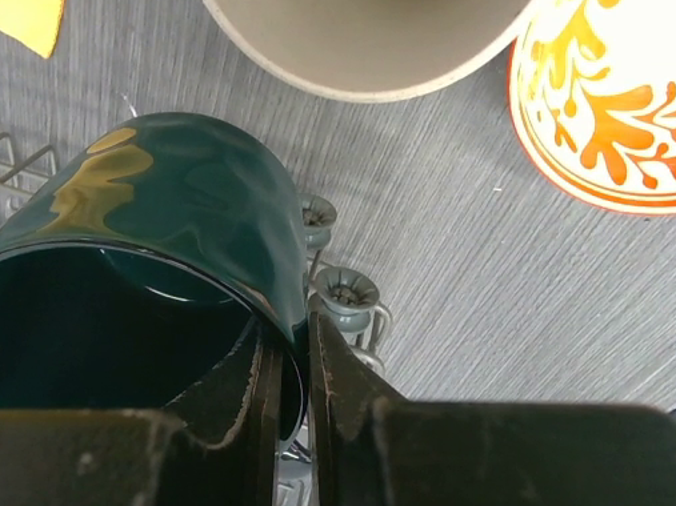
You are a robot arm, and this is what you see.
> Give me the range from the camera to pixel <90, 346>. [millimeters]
163
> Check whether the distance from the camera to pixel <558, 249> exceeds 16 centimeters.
yep
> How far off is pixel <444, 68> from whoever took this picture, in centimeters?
12.5
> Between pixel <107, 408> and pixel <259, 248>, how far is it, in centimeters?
7.6
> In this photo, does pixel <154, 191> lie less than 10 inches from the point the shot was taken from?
yep
